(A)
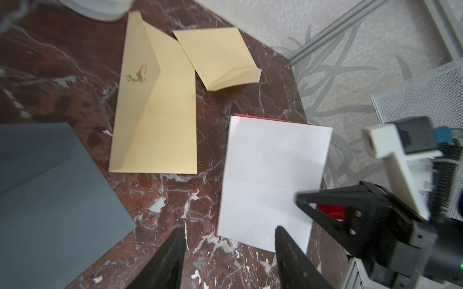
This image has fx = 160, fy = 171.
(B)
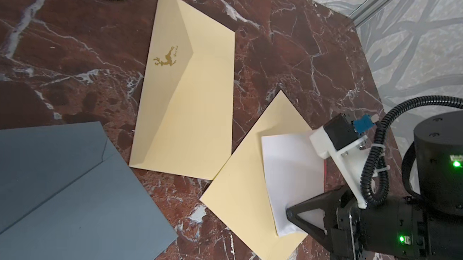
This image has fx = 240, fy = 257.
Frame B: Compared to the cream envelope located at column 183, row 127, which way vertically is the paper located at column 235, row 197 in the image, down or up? down
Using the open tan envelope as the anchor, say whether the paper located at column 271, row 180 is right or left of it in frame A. right
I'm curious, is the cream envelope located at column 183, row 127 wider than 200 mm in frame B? Nope.
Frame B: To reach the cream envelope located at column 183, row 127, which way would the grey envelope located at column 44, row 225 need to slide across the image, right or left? right
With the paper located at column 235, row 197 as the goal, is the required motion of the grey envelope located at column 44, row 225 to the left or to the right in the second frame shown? right
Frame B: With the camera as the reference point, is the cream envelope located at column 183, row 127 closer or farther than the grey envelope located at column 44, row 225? farther
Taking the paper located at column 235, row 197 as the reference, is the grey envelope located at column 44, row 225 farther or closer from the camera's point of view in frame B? closer
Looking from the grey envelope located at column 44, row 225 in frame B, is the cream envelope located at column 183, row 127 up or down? up
